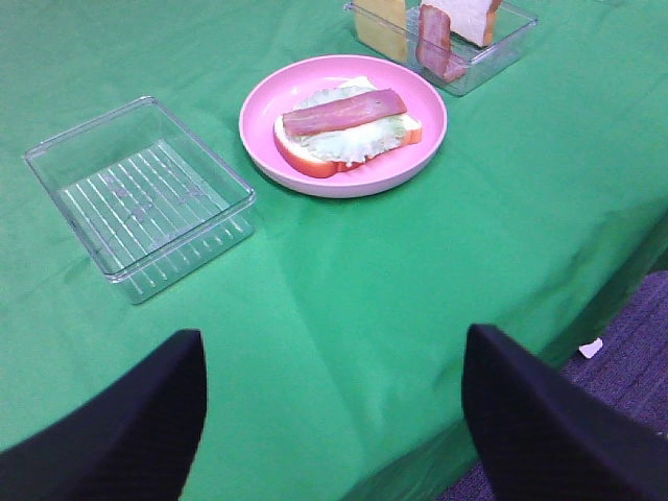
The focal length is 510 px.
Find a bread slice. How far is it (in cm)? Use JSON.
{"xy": [481, 21], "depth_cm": 62.7}
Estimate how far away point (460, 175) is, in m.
0.505
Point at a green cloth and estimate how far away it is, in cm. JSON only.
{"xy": [335, 317], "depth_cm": 40.7}
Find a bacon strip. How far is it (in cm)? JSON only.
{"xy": [351, 112], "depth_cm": 52.4}
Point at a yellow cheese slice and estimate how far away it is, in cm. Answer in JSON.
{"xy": [379, 36], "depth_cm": 63.2}
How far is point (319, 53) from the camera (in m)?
0.654
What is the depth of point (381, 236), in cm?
45.8
